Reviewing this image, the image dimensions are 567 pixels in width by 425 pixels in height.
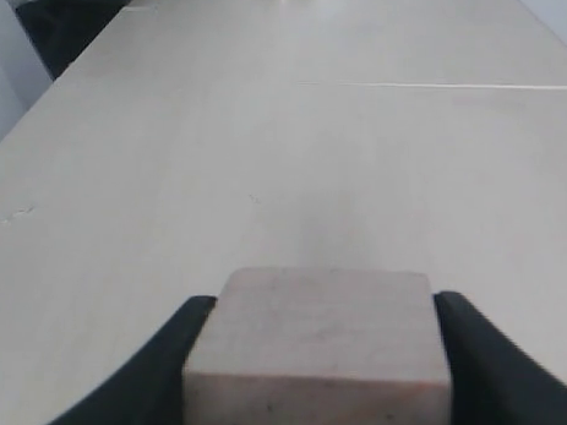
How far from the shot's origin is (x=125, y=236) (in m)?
0.519

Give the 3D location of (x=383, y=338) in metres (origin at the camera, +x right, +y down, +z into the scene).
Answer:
(0.016, 0.020, 0.096)

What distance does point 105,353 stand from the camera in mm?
419

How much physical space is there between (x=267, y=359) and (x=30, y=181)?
552 mm

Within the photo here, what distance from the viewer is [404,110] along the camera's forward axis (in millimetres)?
705

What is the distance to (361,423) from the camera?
0.088 metres

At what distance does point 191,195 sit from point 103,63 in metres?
0.359

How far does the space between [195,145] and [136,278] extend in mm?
208

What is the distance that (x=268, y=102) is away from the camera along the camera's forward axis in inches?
28.70

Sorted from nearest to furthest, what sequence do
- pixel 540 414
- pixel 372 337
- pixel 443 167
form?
pixel 540 414 → pixel 372 337 → pixel 443 167

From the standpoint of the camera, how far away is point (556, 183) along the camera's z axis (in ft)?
1.897

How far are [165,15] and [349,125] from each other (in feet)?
1.577

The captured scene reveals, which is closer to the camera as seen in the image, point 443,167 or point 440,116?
point 443,167

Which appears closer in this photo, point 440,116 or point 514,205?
point 514,205

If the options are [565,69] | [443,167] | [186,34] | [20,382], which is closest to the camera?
[20,382]

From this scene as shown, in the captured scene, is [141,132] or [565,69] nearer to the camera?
[141,132]

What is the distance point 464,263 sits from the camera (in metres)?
0.485

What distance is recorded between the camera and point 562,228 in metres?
0.522

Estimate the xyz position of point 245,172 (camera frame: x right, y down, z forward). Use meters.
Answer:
(-0.038, -0.040, 0.599)

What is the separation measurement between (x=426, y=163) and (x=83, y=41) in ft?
2.776

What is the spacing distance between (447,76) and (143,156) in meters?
0.415

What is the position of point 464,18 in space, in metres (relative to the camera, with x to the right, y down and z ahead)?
(0.303, -0.323, 0.980)

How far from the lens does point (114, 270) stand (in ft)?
1.593
